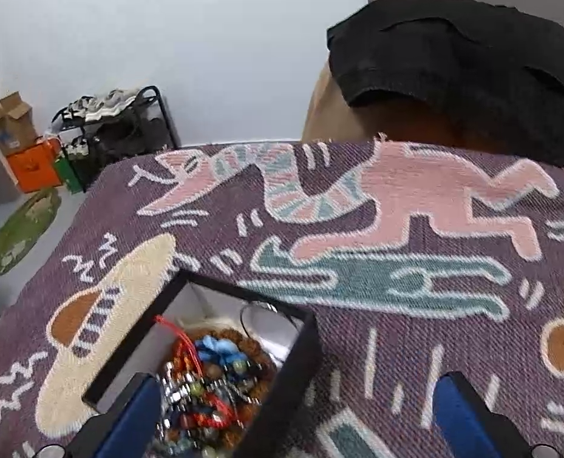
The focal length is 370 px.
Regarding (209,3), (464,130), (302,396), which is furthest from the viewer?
(209,3)

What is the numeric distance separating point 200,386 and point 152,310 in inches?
2.43

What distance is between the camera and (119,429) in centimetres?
7.6

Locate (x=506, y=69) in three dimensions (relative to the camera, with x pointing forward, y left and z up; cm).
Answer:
(44.5, -32.3, 24.7)

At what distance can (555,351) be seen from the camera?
21.1 cm

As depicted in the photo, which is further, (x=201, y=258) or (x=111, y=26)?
(x=111, y=26)

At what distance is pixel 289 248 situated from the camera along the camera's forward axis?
0.334 meters

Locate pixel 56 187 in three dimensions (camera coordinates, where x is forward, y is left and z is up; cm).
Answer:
(216.0, 149.7, 31.7)

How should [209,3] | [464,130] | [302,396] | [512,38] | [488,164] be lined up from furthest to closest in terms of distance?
[209,3], [464,130], [512,38], [488,164], [302,396]

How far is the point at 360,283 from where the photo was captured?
29.2cm

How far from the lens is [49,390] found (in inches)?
9.95

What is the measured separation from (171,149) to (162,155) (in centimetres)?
155.3

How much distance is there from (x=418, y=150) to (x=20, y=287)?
6.071ft

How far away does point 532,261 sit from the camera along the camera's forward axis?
27.8 centimetres

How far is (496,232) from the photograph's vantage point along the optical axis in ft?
1.017

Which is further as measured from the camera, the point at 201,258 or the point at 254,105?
the point at 254,105

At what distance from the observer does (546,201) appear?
313 mm

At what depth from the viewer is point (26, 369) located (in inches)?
10.69

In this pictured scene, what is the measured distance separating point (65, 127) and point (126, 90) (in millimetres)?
380

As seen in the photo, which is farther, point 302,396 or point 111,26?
point 111,26

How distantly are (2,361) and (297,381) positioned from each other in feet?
0.967

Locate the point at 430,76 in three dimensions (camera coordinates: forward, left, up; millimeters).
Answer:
(479, -209, 227)

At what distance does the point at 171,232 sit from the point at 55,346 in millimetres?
166
